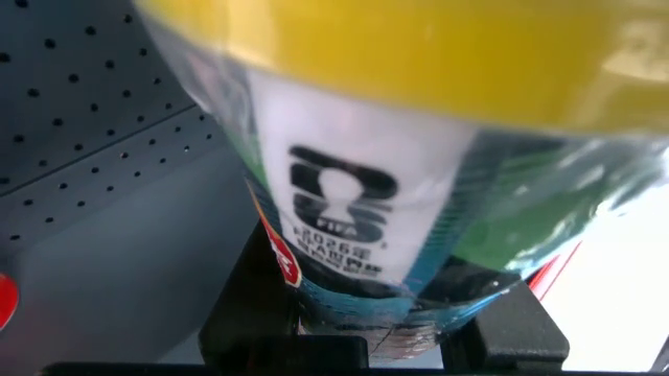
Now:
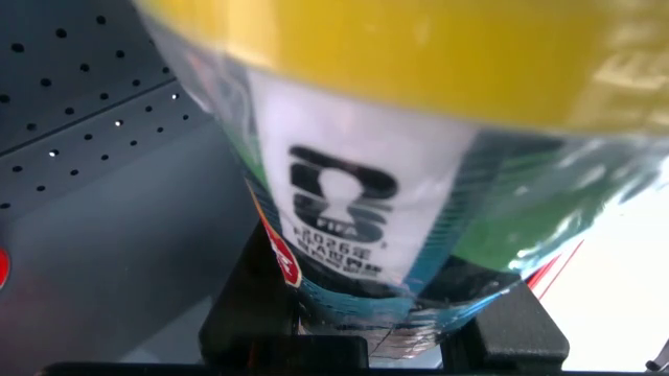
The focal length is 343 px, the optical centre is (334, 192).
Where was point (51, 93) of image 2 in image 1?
[63, 132]
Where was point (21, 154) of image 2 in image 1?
[32, 188]
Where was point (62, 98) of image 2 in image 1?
[72, 136]
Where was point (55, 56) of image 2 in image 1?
[67, 99]
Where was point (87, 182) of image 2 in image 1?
[93, 212]
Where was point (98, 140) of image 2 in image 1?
[104, 173]
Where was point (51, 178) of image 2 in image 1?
[59, 209]
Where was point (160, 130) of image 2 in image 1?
[163, 160]
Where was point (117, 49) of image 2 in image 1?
[124, 89]
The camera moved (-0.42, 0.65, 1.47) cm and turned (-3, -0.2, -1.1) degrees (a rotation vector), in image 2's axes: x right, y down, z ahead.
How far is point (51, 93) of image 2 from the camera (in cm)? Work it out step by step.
In image 1: (63, 132)
Lens distortion: small
With the camera's turn undone = (63, 132) rotated by (3, 0.2, 1.1) degrees = (63, 108)
Disparity in y = 108 − 93 = 15 px
Pixels from centre = 108 − 192 = -84 px
Depth = (focal length × move down − pixels from centre × move ahead) ÷ disparity = (343 × 0.65 − (-84) × 1.47) ÷ 15 = (222.95 − (-123.48)) ÷ 15 = 346.43 ÷ 15 = 23.1 cm
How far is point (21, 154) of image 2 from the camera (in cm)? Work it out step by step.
In image 1: (32, 188)
Lens distortion: small
With the camera's turn undone = (32, 188) rotated by (3, 0.2, 1.1) degrees = (34, 164)
Disparity in x = 34 − 21 = 13 px
Pixels from centre = 34 − 334 = -300 px
Depth = (focal length × move right − pixels from centre × move ahead) ÷ disparity = (343 × (-0.42) − (-300) × 1.47) ÷ 13 = (-144.06 − (-441)) ÷ 13 = 296.94 ÷ 13 = 22.8 cm
